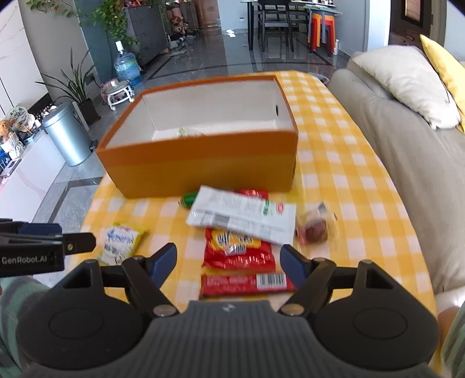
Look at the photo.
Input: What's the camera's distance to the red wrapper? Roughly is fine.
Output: 257 millimeters
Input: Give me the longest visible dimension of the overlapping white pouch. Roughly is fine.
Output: 136 millimeters
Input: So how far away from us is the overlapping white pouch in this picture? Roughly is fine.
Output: 268 millimeters
